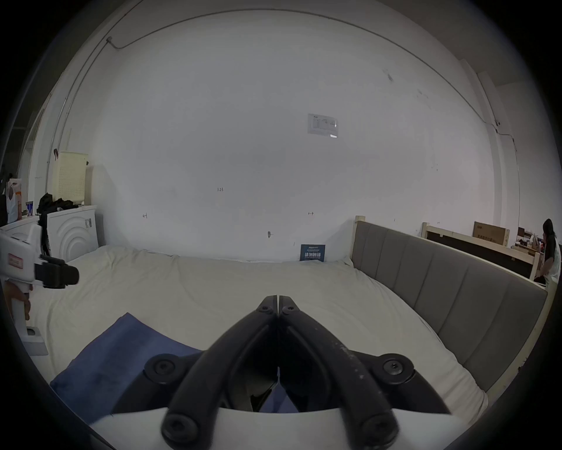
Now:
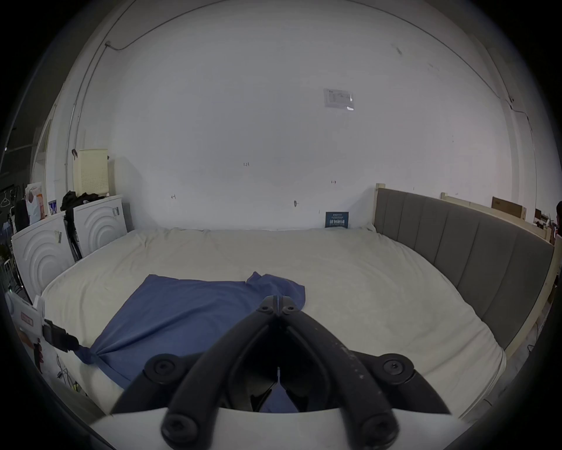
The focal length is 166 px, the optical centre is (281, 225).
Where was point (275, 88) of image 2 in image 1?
[258, 109]
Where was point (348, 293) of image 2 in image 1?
hidden
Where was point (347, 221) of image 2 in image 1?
[323, 254]
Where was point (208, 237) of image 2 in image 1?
[175, 265]
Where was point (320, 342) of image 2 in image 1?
on the gripper
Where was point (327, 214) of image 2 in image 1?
[303, 246]
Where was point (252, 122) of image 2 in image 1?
[230, 145]
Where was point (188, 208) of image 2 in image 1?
[159, 230]
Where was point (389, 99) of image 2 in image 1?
[375, 127]
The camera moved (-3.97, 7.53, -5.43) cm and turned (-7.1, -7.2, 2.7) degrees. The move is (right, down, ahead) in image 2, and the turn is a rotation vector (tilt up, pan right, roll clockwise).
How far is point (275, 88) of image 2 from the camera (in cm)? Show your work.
In image 1: (258, 109)
Lens distortion: too large to triangulate
Depth by eye ≈ 92.1 cm
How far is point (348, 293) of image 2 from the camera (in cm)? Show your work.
In image 1: hidden, so can't triangulate
Depth by eye ≈ 47.1 cm
